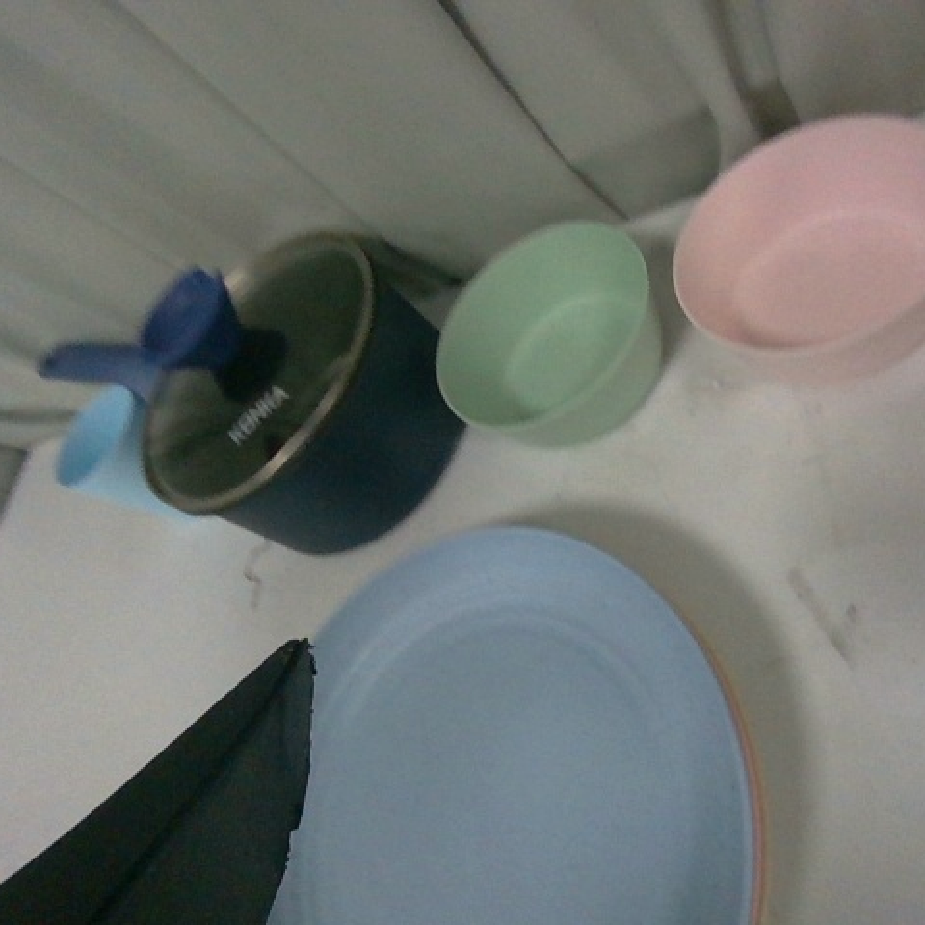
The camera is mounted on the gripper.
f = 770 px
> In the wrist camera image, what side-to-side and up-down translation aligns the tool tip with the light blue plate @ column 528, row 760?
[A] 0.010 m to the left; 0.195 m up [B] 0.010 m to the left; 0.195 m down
B
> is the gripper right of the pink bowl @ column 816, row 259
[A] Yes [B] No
B
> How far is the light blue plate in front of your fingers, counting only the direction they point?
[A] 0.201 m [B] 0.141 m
B
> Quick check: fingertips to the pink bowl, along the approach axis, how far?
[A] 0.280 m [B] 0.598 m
A
